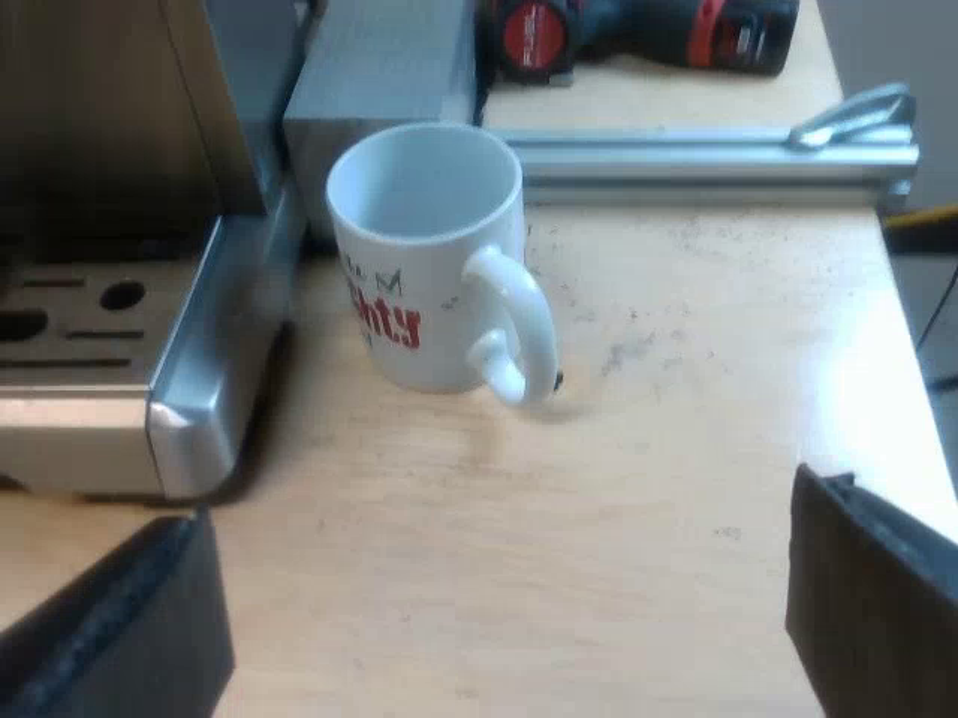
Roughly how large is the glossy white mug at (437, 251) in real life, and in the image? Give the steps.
Actual span ~ 12.1 cm
Opposite edges: (411, 125), (467, 388)
Span in the image = sqrt((467 - 411)**2 + (388 - 125)**2) = 269 px
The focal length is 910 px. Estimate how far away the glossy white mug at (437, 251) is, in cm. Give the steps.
Distance = focal length * actual span / span in the image = 910 * 12.1 / 269 = 40.9 cm
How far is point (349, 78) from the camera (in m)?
0.470
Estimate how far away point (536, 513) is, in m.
0.377
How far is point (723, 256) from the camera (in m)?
0.475
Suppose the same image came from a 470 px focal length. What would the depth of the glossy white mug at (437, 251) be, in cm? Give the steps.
Distance = focal length * actual span / span in the image = 470 * 12.1 / 269 = 21.1 cm
